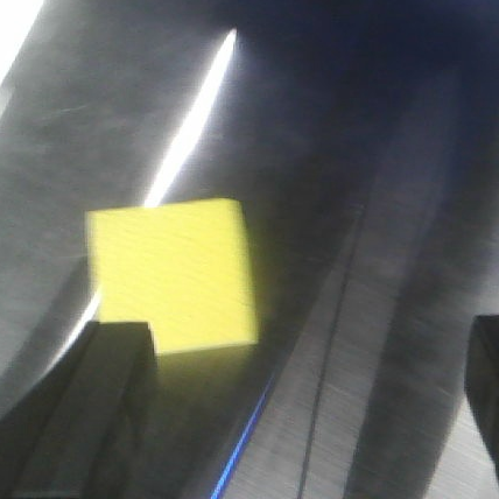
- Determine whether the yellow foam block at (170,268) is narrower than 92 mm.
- yes
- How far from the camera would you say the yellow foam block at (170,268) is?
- It's roughly 237 mm from the lens.
